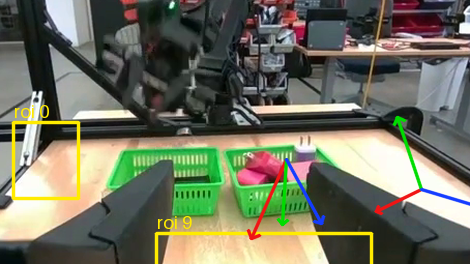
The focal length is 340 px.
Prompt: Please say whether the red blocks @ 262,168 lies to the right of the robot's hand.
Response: yes

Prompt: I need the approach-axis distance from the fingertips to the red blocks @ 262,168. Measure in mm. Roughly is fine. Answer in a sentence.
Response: The remaining forward travel before the fingers are even with the red blocks @ 262,168 is 329 mm.

